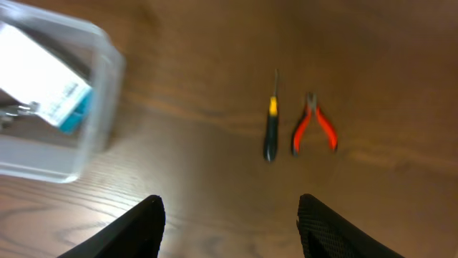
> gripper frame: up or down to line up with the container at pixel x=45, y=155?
down
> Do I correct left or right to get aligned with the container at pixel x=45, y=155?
left
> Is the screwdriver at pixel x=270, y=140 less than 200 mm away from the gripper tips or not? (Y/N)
N
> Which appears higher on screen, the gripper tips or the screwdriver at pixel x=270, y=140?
the screwdriver at pixel x=270, y=140
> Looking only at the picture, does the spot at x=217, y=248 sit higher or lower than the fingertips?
lower
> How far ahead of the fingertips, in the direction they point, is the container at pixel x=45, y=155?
232 mm
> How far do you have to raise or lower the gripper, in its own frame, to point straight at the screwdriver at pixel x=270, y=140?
down: 102 mm
